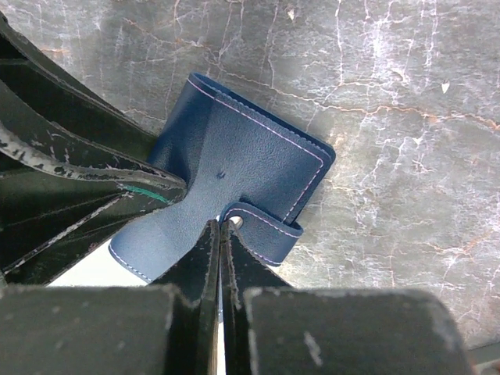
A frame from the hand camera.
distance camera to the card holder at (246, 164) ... 150 mm.
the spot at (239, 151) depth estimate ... 149 mm.
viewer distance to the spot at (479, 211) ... 161 mm.
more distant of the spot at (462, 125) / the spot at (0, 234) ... The spot at (462, 125).
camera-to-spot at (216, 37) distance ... 154 mm.
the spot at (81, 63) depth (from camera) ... 164 mm.
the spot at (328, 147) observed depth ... 157 mm.
